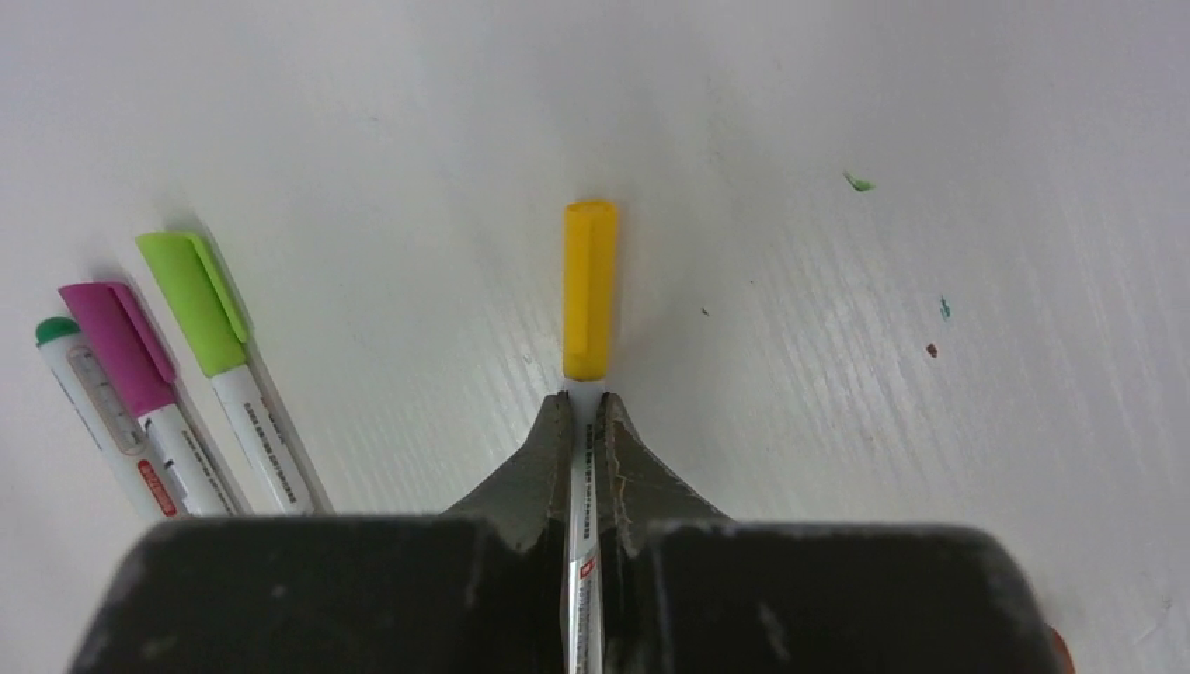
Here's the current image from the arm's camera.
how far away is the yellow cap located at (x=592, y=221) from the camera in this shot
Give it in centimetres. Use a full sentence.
The range from the camera to the yellow cap located at (x=592, y=221) is 13.8 cm.
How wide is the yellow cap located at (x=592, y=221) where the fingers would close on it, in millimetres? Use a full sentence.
The span of the yellow cap located at (x=592, y=221) from edge to edge is 12 mm.
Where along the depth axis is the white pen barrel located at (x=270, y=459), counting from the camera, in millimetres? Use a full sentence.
Along the camera's viewing axis, the white pen barrel located at (x=270, y=459) is 166 mm out.
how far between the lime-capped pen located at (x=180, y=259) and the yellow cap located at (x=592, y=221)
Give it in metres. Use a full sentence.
The actual distance between the lime-capped pen located at (x=180, y=259) and the yellow cap located at (x=592, y=221) is close to 0.112 m.
